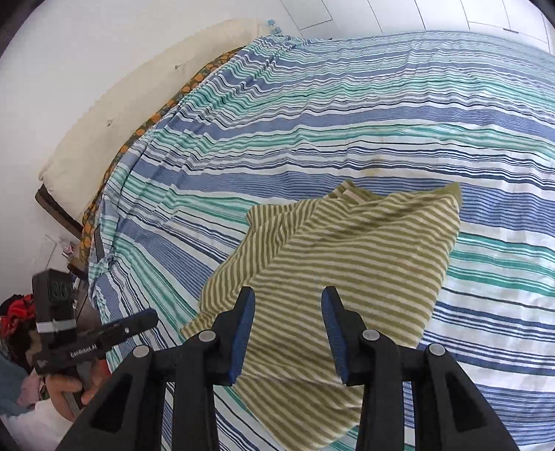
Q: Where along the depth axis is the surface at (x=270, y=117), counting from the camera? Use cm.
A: 57.6 centimeters
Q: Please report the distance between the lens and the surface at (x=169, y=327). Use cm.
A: 29.2 centimeters
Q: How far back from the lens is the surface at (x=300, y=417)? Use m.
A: 0.115 meters
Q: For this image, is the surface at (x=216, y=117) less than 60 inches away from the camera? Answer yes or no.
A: Yes
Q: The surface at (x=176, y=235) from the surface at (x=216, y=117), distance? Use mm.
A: 480 millimeters
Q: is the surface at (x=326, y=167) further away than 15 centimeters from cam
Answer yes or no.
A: Yes
